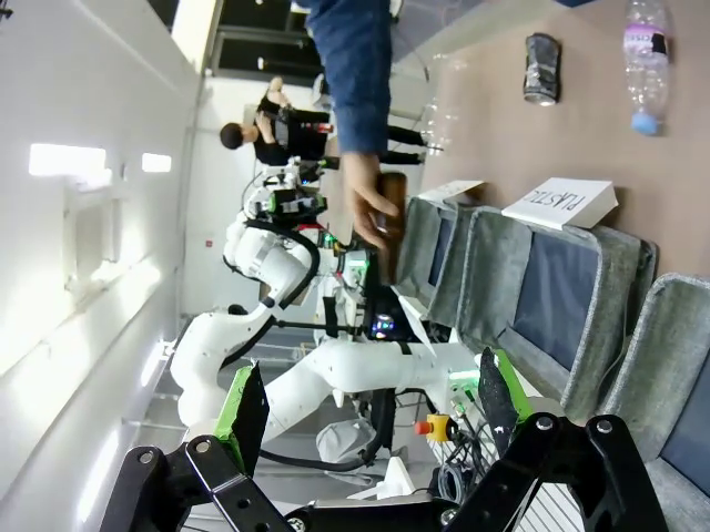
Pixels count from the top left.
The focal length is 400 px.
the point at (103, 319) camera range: 287 cm
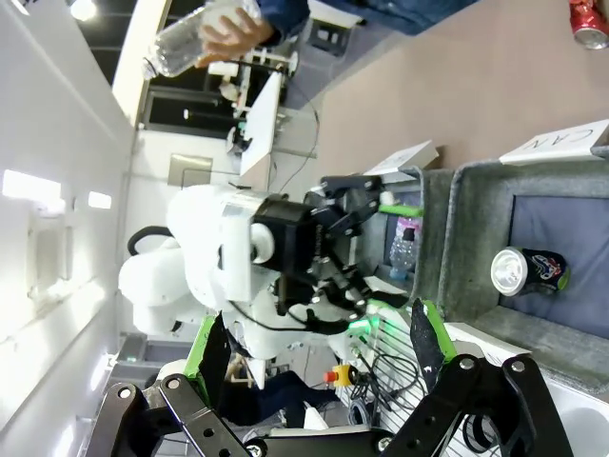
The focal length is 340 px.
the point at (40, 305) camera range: 229 cm
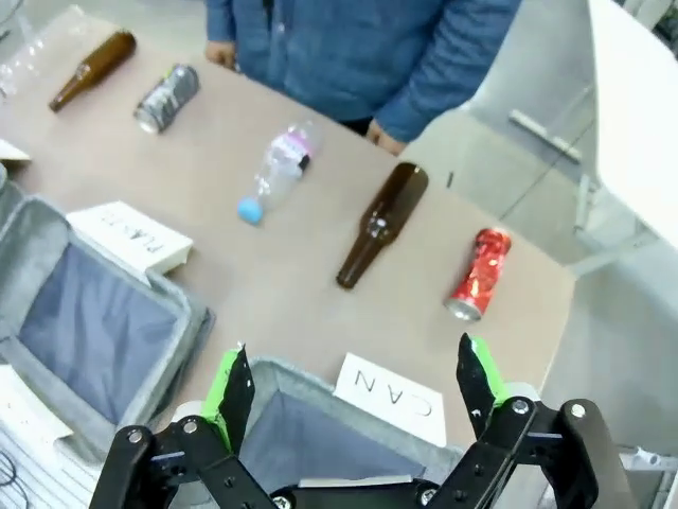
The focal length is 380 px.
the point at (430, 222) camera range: 54 cm
